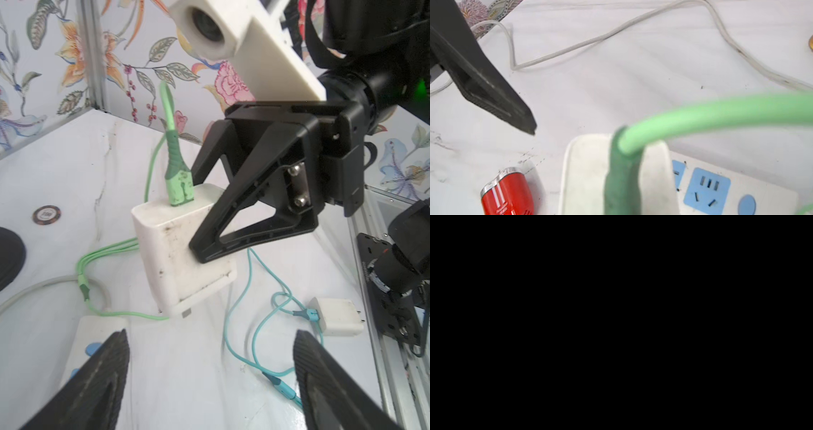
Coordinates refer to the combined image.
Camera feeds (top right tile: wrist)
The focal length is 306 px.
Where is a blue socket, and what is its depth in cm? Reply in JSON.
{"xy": [710, 195], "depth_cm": 26.8}
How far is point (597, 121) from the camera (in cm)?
40.6
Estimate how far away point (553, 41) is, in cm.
55.3
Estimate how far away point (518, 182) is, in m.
0.367
